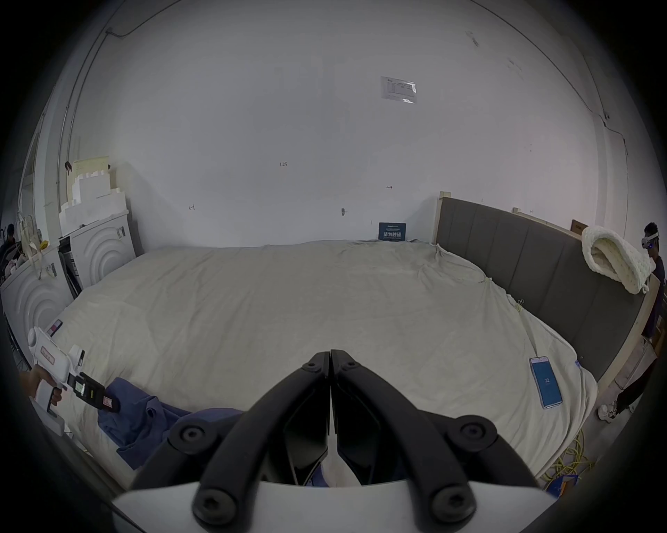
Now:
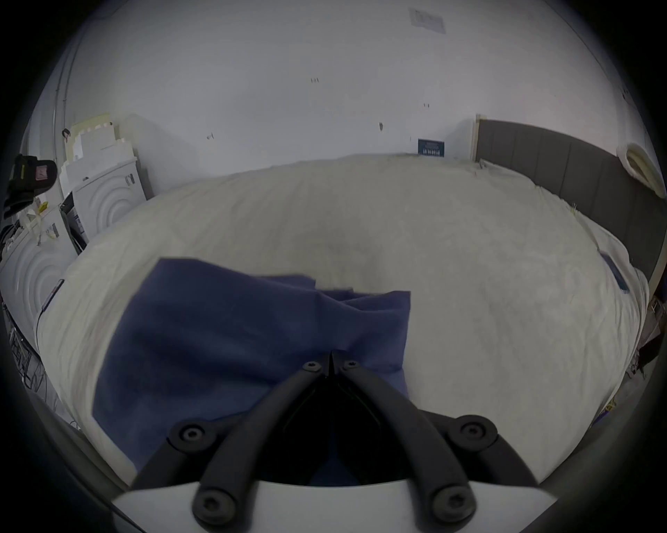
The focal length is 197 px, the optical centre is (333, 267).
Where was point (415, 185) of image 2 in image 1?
[338, 302]
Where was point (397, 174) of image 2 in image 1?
[332, 283]
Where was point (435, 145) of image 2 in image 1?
[396, 228]
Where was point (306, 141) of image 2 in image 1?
[274, 224]
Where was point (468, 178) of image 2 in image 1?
[405, 281]
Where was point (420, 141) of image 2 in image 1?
[381, 224]
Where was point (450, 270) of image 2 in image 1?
hidden
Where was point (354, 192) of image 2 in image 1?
[279, 314]
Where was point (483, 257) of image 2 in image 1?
hidden
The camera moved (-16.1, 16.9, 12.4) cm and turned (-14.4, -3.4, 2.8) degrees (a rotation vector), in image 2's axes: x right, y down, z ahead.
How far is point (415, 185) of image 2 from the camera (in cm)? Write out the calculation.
Match in image 1: (338, 302)
Lens distortion: too large to triangulate
Depth by eye ≈ 45.5 cm
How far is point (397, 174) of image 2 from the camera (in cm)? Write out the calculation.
Match in image 1: (332, 283)
Lens distortion: too large to triangulate
Depth by eye ≈ 54.4 cm
